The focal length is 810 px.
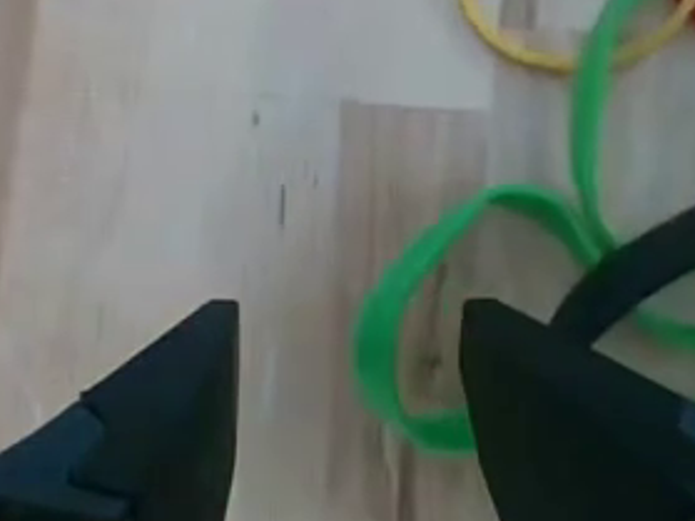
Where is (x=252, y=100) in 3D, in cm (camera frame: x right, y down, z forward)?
(-1.5, -2.5, 12.5)

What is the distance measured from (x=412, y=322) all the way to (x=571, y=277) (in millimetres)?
24

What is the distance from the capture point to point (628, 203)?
0.119m

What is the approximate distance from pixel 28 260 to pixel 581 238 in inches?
3.41

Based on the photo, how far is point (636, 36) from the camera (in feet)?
0.389

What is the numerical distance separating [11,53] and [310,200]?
57mm

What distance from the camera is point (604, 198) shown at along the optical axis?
119 mm

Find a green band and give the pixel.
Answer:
(589,238)

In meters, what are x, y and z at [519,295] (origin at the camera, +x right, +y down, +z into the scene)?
(0.025, 0.005, 0.121)

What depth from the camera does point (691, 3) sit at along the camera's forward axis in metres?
0.118

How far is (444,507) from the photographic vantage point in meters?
0.122

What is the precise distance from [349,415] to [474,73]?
0.055 meters

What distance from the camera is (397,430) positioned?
4.83 inches

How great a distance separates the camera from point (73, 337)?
12.9 centimetres

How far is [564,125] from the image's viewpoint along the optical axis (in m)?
0.120
